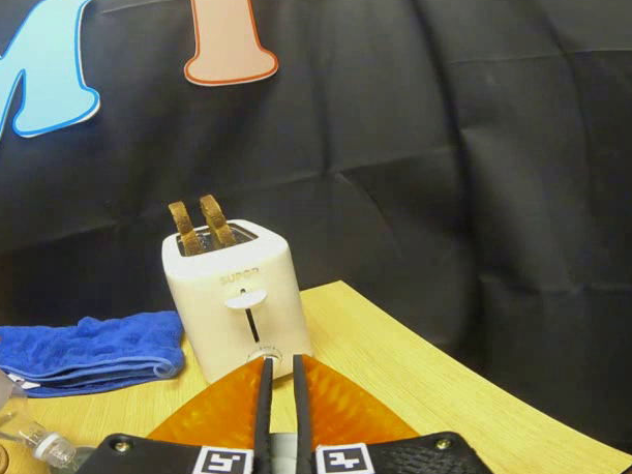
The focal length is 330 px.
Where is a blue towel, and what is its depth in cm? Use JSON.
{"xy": [95, 356], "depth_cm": 35.1}
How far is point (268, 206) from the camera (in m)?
0.560
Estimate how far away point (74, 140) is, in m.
0.420
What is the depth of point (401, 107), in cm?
50.0
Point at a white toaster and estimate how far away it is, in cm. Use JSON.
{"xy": [233, 287], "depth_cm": 28.7}
